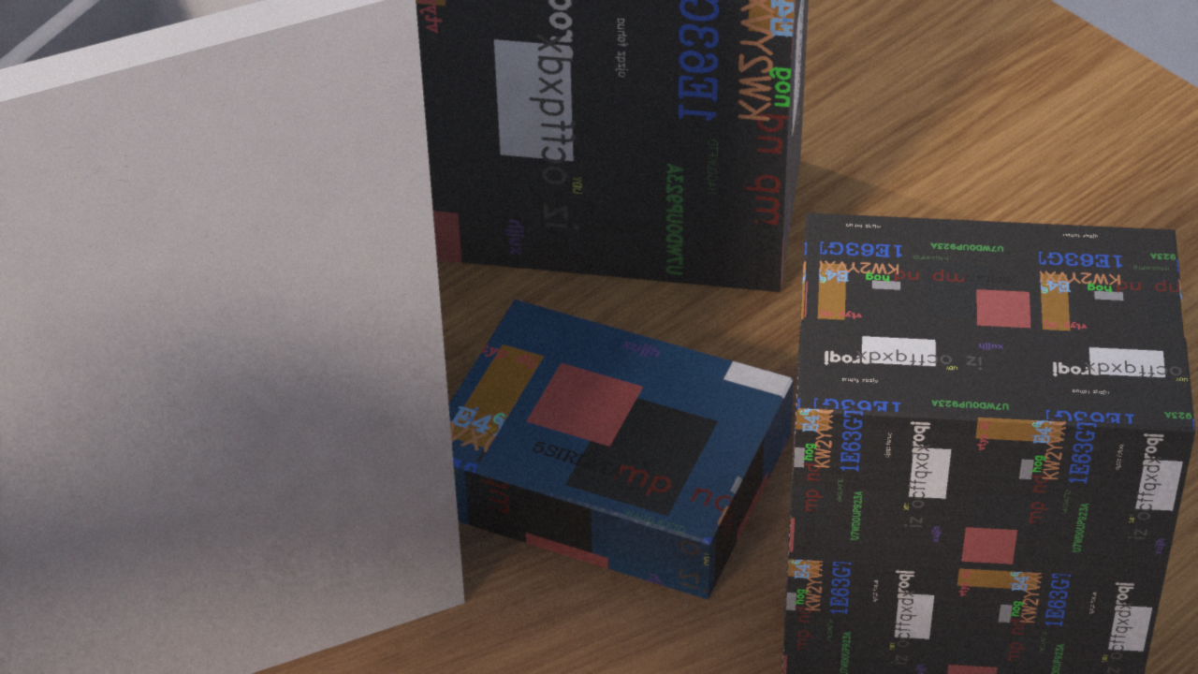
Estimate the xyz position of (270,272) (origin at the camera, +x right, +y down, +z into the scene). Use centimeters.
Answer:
(-8.0, -1.6, 64.5)

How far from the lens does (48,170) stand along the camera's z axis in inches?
23.51

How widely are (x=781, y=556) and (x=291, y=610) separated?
0.473 ft

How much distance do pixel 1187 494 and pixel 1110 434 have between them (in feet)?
0.624

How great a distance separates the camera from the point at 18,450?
65.1 cm

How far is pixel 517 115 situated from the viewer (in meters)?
0.812

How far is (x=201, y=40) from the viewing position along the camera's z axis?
23.36 inches

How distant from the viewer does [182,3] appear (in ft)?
2.816

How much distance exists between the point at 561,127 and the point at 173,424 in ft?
0.641

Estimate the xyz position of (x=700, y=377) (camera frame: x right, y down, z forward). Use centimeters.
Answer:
(3.0, 1.2, 78.7)

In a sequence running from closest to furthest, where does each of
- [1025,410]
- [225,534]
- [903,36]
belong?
[1025,410], [225,534], [903,36]

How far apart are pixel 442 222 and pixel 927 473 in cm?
27.1

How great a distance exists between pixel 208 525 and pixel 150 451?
0.035m

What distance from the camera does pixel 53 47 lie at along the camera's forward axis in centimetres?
93.4

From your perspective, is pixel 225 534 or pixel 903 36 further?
pixel 903 36

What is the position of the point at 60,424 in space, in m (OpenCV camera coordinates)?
(-0.133, 0.022, 0.651)

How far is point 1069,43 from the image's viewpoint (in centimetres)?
93.7

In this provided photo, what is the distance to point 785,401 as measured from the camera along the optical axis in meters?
0.785

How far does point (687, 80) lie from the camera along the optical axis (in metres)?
0.792

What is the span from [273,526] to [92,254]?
11.7 cm

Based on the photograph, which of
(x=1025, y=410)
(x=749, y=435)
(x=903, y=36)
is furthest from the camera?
(x=903, y=36)

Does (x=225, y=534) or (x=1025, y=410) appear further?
(x=225, y=534)
